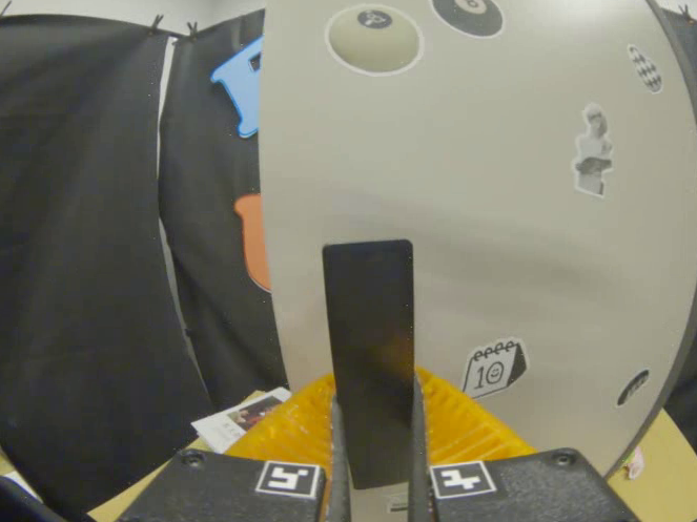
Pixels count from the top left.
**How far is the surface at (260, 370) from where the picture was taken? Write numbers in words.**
ninety centimetres

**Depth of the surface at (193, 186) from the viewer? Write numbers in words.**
eighty-three centimetres

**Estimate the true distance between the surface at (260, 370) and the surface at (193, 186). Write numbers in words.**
sixty-one centimetres

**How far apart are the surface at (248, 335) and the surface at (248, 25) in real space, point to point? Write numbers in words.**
one hundred five centimetres

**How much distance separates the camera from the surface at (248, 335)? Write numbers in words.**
eighty-nine centimetres

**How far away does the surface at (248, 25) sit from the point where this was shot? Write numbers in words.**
seventy-four centimetres

